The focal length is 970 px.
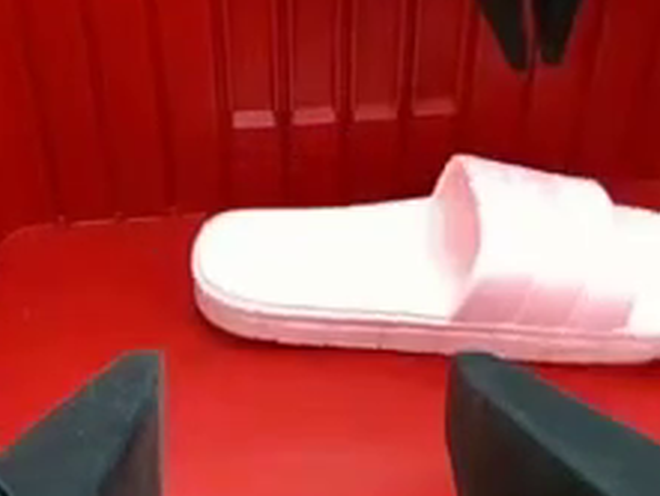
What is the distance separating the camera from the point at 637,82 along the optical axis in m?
0.509

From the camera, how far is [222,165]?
507 mm

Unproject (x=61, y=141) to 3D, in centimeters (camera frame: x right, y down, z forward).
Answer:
(-13.9, -5.5, 48.5)

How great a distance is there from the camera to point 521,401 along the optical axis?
0.305 ft

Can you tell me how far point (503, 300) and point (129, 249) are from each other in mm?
193

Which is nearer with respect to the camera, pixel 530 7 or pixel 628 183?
pixel 530 7

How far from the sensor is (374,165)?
20.44 inches

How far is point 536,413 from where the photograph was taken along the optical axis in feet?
0.294

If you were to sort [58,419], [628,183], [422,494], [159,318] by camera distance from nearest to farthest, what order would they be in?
[58,419], [422,494], [159,318], [628,183]

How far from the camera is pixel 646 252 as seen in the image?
45.3cm

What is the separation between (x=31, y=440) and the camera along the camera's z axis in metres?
0.078

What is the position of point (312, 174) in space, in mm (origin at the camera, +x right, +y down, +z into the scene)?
(-11, -39, 516)

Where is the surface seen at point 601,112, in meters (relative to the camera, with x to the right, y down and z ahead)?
(0.138, -0.071, 0.518)

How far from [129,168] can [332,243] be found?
0.116m

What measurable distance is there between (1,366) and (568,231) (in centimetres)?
26.6

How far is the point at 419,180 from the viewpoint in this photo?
0.528 metres

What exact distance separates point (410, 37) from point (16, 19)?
190mm

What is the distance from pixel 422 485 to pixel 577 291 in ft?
0.360

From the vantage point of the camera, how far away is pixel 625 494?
74 millimetres

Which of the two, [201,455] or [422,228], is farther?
[422,228]

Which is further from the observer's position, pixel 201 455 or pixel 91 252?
pixel 91 252

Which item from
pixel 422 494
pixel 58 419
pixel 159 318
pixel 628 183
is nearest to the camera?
pixel 58 419
